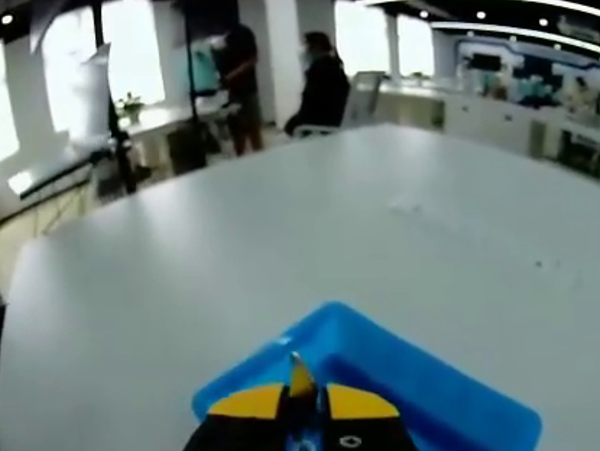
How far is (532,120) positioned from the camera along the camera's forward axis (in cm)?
174.0

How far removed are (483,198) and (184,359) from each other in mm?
511

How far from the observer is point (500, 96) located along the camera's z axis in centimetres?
364.4

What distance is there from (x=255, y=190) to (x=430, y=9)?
5.517 meters

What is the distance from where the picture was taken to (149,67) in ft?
10.551

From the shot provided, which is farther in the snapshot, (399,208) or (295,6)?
(295,6)

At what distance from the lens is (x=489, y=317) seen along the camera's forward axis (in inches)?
9.67

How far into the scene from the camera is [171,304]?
11.72 inches

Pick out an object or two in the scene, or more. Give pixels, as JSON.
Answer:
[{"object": "tweezers", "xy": [301, 376]}]

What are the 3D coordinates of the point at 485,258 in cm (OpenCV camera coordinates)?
(22.7, 3.9, 32.7)

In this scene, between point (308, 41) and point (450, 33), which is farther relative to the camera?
point (450, 33)

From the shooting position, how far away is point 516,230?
37.3 centimetres

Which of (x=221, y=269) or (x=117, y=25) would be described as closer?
(x=221, y=269)

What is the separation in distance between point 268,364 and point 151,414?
0.359 ft

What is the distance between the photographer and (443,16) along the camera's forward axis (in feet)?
13.941

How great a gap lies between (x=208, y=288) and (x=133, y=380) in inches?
5.26

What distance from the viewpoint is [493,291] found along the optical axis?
0.275 m

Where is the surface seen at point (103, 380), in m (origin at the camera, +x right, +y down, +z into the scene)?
(-0.175, 0.136, 0.206)
